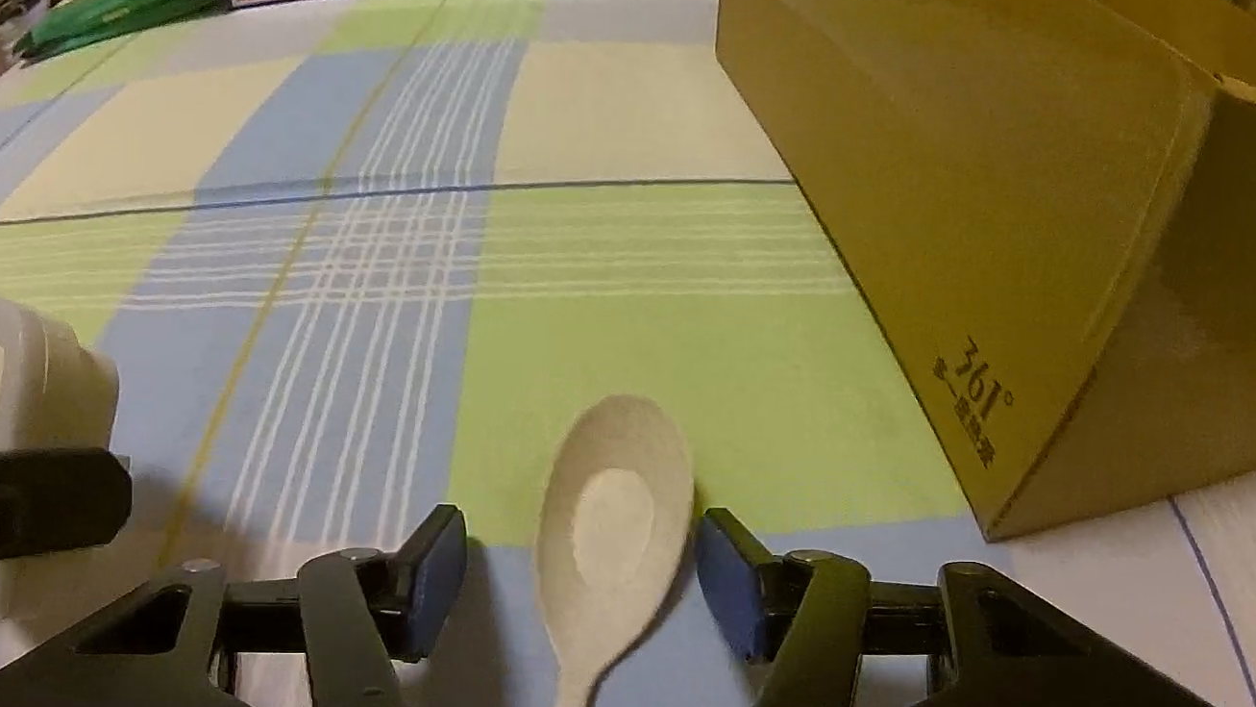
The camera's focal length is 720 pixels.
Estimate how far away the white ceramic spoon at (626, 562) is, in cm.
15.4
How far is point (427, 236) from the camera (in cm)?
27.2
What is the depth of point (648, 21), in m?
0.45
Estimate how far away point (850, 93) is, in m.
0.23
